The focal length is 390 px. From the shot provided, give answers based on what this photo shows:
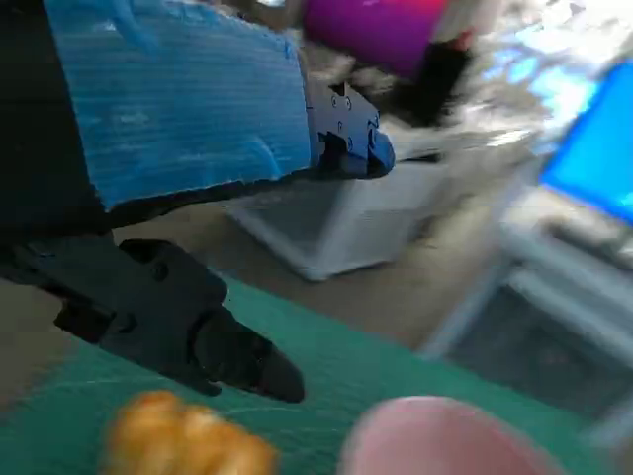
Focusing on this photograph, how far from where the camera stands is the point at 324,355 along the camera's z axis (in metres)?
0.43

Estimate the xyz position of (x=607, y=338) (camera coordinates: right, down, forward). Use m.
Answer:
(0.650, 0.220, 0.853)

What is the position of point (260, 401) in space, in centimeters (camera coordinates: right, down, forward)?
(-5.0, 14.7, 35.2)

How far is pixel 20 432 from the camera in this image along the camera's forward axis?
0.26 metres

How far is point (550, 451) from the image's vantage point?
43.7 centimetres

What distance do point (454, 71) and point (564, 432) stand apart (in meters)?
1.07

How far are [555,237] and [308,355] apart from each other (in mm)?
819

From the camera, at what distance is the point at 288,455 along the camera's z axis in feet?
1.05

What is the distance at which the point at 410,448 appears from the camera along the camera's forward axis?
311mm

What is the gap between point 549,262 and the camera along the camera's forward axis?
2.849 feet

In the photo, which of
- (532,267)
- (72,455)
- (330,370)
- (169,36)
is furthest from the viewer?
(532,267)

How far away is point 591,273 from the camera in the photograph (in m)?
0.85

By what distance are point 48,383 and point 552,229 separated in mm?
1099

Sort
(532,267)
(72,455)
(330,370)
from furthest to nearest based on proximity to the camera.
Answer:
1. (532,267)
2. (330,370)
3. (72,455)

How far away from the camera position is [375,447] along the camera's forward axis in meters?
0.29

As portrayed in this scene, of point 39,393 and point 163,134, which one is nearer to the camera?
point 163,134

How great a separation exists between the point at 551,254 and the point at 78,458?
3.034ft

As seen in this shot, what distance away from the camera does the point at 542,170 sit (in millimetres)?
1035

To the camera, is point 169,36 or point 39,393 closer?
point 169,36

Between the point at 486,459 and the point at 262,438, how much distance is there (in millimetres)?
181

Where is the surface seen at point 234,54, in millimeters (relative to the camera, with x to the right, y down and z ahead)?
(-13, -29, 61)

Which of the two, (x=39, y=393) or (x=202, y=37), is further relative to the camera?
(x=39, y=393)

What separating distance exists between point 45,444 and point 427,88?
4.320 ft
